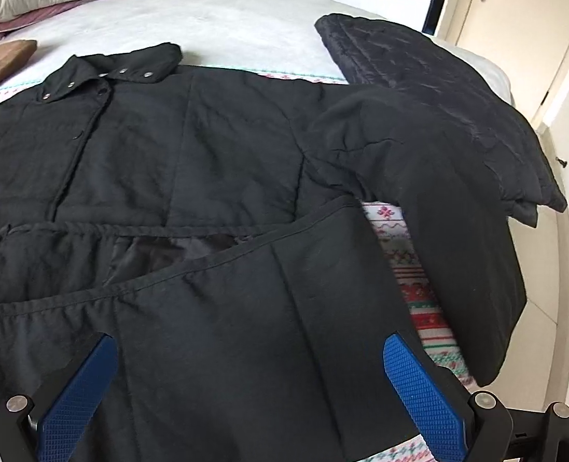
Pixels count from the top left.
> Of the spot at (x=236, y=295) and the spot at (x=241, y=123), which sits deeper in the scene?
The spot at (x=241, y=123)
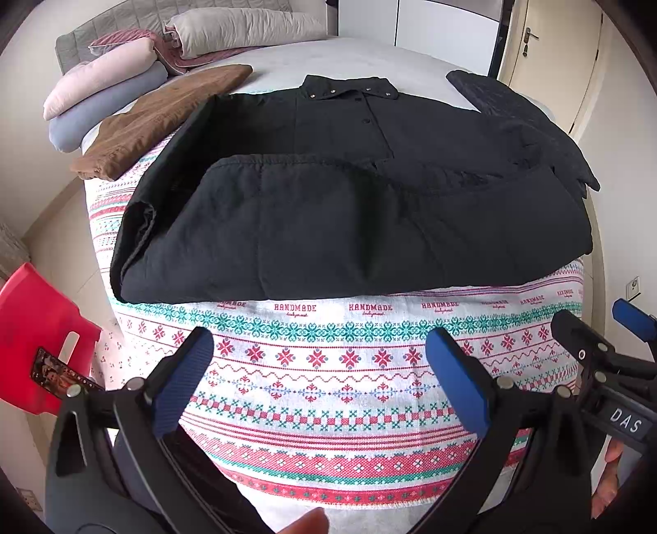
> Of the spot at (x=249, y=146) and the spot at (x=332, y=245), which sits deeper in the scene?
The spot at (x=249, y=146)
